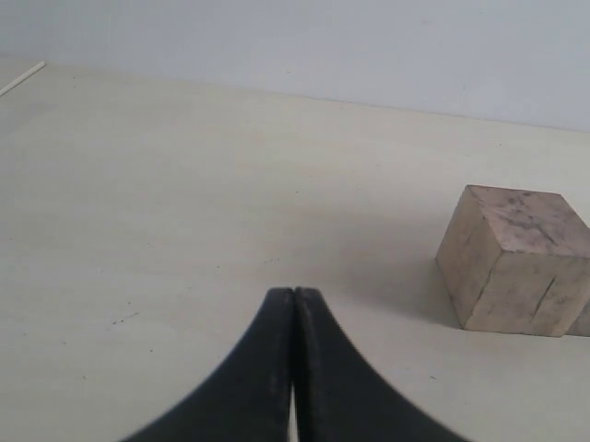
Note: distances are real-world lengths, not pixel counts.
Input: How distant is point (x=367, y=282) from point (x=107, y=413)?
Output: Best guess: 20.3 centimeters.
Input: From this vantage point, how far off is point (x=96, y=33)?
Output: Around 64.7 centimeters.
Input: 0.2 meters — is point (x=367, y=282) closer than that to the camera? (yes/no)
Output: No
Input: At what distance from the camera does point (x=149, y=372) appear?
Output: Approximately 28.5 centimeters.
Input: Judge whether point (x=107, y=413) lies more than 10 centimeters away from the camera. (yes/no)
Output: Yes
